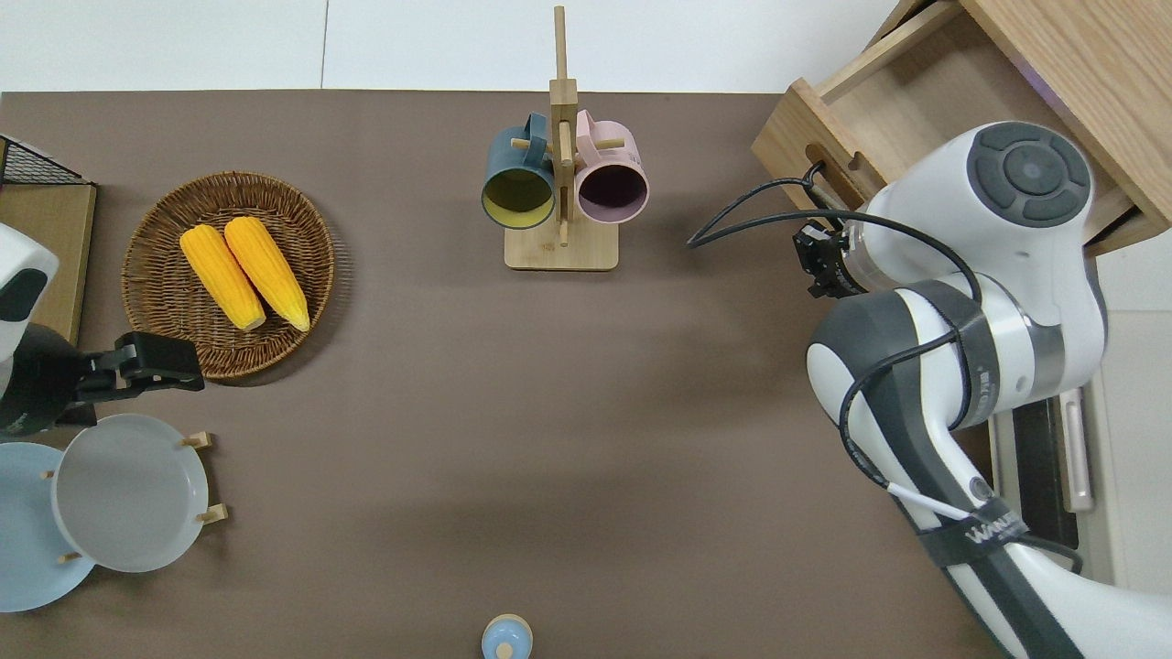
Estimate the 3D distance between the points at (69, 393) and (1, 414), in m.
0.040
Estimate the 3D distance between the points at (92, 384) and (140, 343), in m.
0.042
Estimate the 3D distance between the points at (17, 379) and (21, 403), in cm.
1.7
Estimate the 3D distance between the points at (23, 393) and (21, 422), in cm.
2.5
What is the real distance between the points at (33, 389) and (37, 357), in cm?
1.9
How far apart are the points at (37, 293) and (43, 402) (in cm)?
7.4
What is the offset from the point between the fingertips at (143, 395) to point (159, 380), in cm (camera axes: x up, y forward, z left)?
1.7, -5.2, -4.9
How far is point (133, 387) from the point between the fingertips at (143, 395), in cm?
7.9
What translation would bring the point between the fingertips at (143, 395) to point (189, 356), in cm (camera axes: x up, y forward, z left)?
3.4, -4.6, -6.7
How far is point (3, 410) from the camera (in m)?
0.363
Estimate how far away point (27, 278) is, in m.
0.346
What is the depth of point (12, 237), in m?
0.347
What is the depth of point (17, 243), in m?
0.345
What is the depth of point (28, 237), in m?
0.353
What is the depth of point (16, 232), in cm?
35.2
